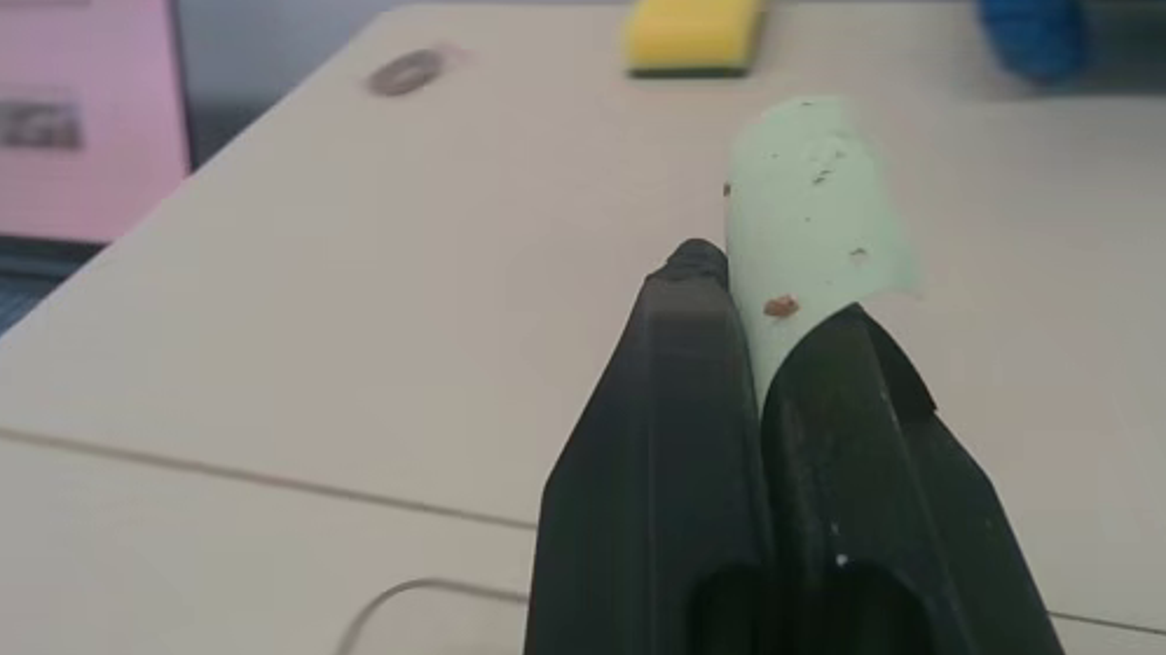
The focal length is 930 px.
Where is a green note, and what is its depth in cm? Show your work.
Position in the image: (818, 230)
Opposite edges: (729, 262), (898, 222)
Apparent span = sqrt((898 - 729)**2 + (262 - 222)**2) = 174 px
Physical span ~ 1.5 cm
Distance from the camera = focal length * physical span / apparent span = 930 * 1.5 / 174 = 8.0 cm
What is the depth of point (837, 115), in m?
0.101
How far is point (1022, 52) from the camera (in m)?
0.400
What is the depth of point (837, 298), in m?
0.074
